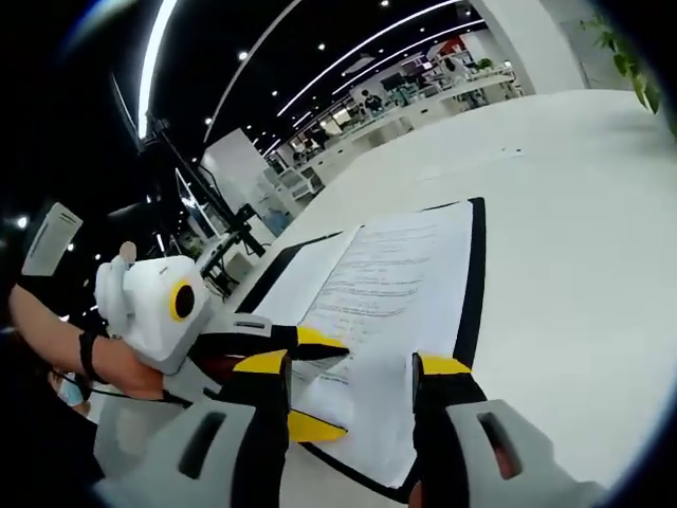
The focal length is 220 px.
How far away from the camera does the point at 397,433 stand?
0.107 meters

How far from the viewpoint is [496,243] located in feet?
0.597

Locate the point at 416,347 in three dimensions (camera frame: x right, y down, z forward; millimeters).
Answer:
(51, 65, 151)

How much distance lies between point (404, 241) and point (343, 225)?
20.3 centimetres

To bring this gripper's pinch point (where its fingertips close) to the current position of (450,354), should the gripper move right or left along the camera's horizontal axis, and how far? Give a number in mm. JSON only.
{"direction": "right", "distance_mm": 67}

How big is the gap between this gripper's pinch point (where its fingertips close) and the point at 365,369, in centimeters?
4.5

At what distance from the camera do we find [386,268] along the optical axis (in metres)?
0.247

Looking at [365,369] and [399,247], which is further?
[399,247]

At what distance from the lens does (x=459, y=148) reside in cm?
41.0

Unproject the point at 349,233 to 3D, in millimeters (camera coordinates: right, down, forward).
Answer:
(4, -44, 382)

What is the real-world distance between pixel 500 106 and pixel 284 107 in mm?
5519

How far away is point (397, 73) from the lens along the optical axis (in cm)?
394.1

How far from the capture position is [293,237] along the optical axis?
608mm

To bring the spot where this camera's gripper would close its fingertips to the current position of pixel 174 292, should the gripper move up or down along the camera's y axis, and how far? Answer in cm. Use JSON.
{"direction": "up", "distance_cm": 4.1}

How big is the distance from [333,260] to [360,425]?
247mm

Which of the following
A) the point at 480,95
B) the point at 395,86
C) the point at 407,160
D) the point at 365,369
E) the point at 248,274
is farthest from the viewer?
the point at 395,86

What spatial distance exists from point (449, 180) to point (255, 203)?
14.194 ft

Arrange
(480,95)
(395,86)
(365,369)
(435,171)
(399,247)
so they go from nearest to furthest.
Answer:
(365,369)
(399,247)
(435,171)
(480,95)
(395,86)

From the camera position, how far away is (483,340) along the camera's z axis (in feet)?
0.424

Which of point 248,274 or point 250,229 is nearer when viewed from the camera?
point 248,274

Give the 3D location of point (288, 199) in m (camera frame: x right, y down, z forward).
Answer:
(-0.965, -0.978, 3.487)

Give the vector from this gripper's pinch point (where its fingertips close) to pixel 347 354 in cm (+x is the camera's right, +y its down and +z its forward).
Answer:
(-0.4, 2.2, 6.0)

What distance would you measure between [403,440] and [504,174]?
33.7 centimetres

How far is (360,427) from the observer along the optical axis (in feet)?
0.400

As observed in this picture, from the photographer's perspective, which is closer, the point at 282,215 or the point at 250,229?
the point at 250,229

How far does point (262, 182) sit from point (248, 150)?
1.151 meters

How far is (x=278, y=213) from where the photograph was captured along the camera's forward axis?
13.228 ft
